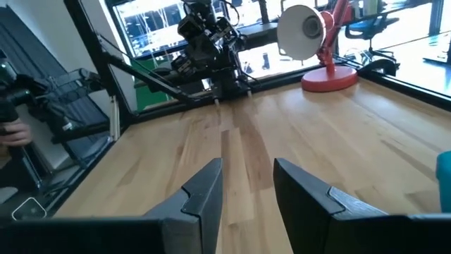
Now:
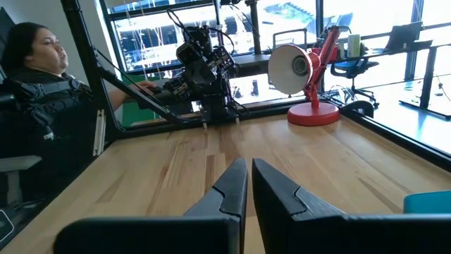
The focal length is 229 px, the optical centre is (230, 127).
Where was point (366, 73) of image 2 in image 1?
[384, 31]
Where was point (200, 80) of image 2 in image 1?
[203, 55]
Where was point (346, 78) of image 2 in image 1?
[362, 40]
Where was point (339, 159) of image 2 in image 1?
[359, 122]
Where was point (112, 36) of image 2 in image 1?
[116, 22]
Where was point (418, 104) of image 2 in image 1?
[444, 60]
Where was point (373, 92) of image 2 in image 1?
[393, 52]
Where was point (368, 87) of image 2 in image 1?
[388, 47]
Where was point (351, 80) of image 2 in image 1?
[369, 41]
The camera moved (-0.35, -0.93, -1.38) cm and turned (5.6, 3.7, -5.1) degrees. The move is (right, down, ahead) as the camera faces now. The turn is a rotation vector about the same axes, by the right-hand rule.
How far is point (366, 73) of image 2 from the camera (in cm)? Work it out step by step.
Same point in image 1: (384, 31)
Lens distortion: small
Corrected for the turn = (384, 31) rotated by (-5.6, -3.7, 5.1) degrees = (365, 72)
Shift in x = 365 − 366 = -1 px, too small to triangulate
Estimated depth ≈ 347.8 cm
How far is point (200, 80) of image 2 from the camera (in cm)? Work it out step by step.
Same point in image 1: (203, 55)
Lens distortion: small
Corrected for the turn = (203, 55) rotated by (-5.6, -3.7, 5.1) degrees = (194, 76)
Shift in x = 194 − 200 = -6 px, too small to triangulate
Estimated depth ≈ 57.2 cm
